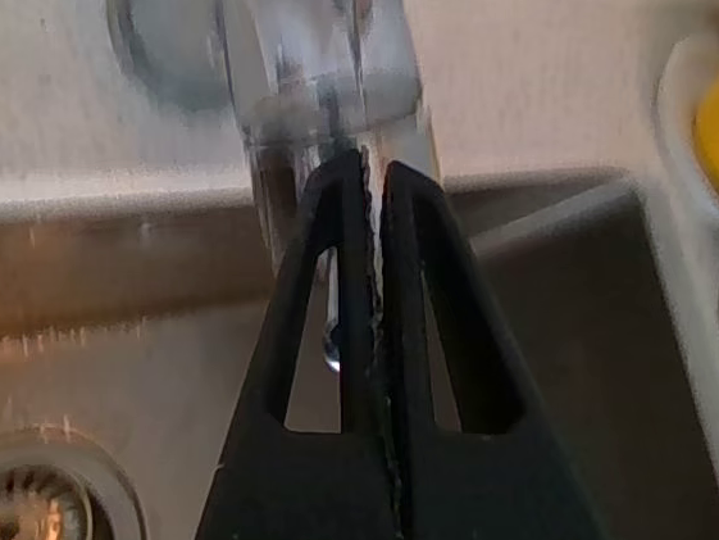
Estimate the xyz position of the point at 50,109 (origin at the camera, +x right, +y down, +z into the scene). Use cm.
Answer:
(-8.2, -4.2, 21.1)

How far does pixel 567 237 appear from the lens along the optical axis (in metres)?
0.487

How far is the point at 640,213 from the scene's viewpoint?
0.455 meters

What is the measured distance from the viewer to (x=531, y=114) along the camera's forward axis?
368 millimetres

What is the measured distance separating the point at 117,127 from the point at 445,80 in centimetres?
15.5

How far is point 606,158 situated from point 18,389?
0.309 metres

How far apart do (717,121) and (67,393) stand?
375 millimetres

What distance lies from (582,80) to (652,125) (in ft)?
0.183

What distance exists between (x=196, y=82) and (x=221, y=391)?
0.278 meters

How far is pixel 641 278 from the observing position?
46.2cm

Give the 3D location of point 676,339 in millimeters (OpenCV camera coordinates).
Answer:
(163, 35, 454)

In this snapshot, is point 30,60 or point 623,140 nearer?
point 30,60

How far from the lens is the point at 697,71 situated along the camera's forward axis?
48.0 centimetres

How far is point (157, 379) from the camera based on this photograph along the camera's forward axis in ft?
1.509

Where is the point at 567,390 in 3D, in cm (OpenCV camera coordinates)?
(11.8, 6.9, 50.2)

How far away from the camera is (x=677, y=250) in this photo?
1.461ft

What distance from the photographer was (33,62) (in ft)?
0.692

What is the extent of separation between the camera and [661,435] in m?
0.463

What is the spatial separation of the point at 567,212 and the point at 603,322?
0.065 m
